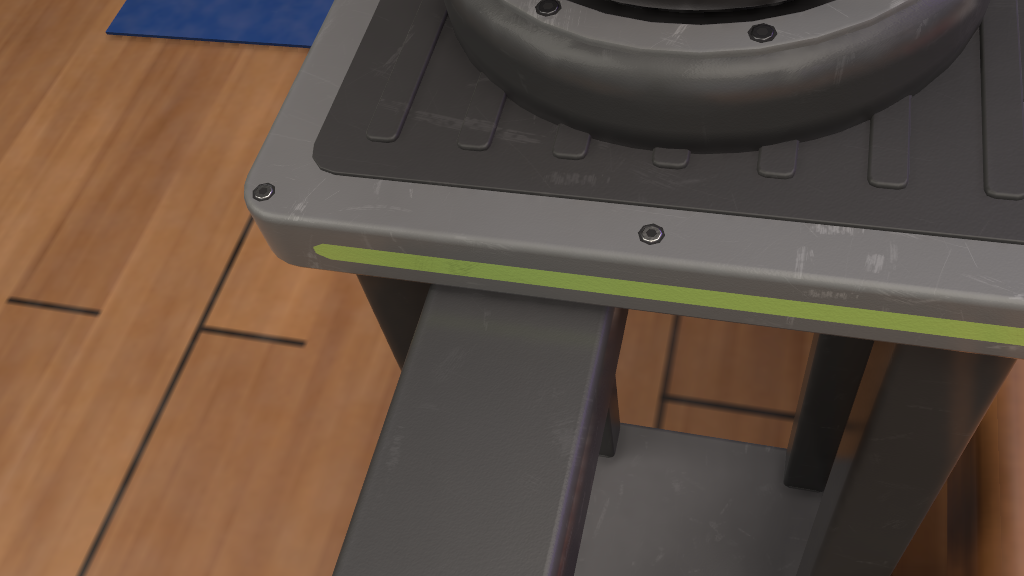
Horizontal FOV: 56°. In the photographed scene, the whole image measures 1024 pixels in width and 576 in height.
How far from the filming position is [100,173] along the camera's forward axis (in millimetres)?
1538

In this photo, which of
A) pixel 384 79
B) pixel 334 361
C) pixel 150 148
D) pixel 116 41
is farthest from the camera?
pixel 116 41

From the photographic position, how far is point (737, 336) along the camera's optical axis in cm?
121.8

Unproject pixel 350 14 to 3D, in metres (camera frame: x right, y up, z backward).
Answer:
(-0.042, 0.071, -0.250)

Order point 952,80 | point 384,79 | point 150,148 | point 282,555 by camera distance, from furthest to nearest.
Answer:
1. point 150,148
2. point 282,555
3. point 384,79
4. point 952,80

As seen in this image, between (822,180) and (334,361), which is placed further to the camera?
(334,361)

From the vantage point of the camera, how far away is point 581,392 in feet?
0.671

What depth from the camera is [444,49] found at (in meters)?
0.236

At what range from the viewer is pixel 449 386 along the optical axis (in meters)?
0.210

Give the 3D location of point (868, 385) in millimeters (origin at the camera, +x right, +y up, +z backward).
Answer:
(98, -27, -265)

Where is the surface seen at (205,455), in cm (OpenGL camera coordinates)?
(-38.8, -21.2, -122.5)

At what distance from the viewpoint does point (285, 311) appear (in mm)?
1335

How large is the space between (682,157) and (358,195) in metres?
0.071

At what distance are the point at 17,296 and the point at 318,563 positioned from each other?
0.655 meters

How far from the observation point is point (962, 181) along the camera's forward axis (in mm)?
194

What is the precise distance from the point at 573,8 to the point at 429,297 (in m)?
0.072

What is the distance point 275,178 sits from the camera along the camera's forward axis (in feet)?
0.725

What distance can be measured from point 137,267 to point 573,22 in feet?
4.398

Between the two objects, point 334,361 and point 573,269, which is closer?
point 573,269

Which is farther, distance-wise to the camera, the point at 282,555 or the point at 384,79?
the point at 282,555

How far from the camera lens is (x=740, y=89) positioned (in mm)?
190

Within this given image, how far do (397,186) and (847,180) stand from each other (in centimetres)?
9.5

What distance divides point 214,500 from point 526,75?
3.574 ft
